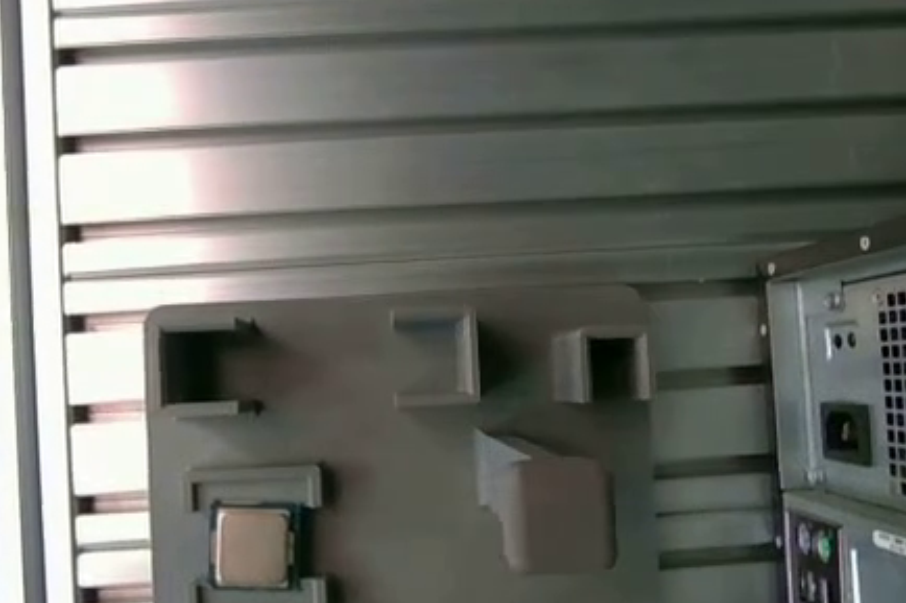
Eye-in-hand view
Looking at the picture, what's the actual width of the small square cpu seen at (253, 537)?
The estimated width of the small square cpu seen at (253, 537) is 3.5 centimetres.
